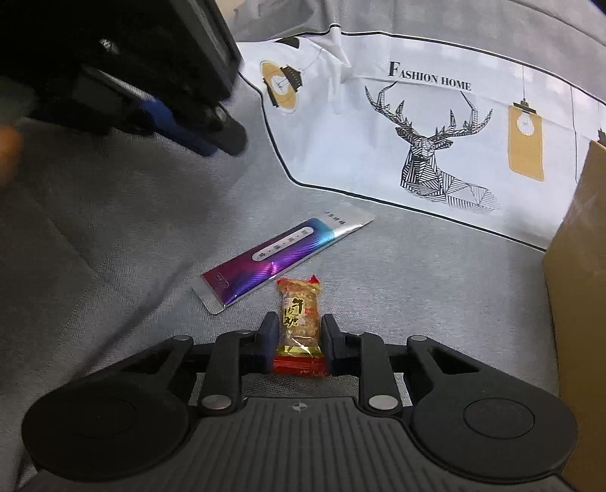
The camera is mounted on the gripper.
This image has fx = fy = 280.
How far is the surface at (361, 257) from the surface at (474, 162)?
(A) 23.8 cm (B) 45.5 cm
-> (A)
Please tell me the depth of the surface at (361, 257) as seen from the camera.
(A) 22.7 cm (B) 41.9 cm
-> (A)
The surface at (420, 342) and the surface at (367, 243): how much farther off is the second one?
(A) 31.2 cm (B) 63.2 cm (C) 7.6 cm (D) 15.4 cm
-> (D)
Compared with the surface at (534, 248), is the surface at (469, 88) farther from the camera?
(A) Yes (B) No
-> (A)
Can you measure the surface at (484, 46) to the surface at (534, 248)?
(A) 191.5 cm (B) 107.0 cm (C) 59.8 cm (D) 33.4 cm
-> (D)
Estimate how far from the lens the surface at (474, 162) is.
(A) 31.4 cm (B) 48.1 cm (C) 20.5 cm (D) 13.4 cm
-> (A)
